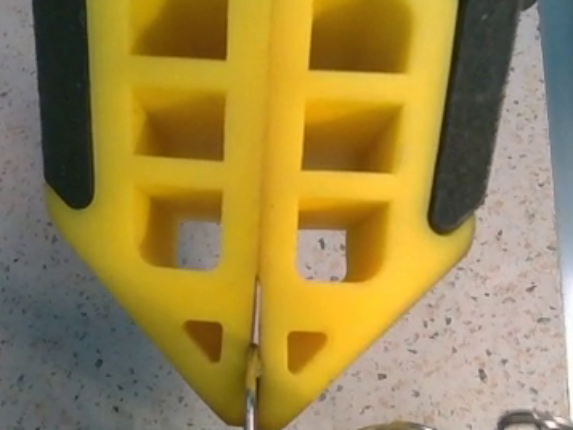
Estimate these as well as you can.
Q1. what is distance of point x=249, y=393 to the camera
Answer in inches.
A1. about 3.0 in

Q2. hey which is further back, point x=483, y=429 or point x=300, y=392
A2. point x=483, y=429

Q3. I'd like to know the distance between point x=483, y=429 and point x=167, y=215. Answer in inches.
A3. about 7.4 in

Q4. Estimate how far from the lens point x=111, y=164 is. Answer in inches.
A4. about 2.8 in

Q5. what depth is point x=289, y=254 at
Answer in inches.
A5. about 2.9 in

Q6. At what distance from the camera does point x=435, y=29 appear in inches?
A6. about 2.7 in

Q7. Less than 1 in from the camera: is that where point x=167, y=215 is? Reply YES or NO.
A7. NO

